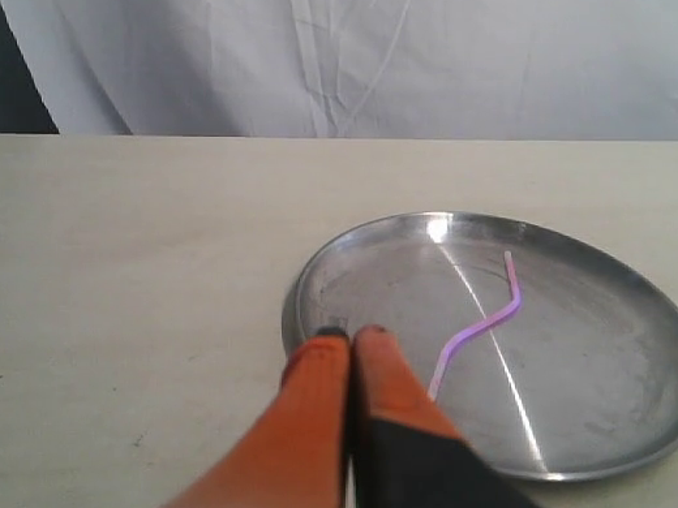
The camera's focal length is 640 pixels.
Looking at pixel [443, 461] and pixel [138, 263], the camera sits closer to pixel [443, 461].
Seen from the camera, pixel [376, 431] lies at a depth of 8 cm.
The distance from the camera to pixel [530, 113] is 85 cm.
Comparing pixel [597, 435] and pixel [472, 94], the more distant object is pixel [472, 94].
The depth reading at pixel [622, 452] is 35 cm.
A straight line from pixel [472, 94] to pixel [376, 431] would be 80 cm long.
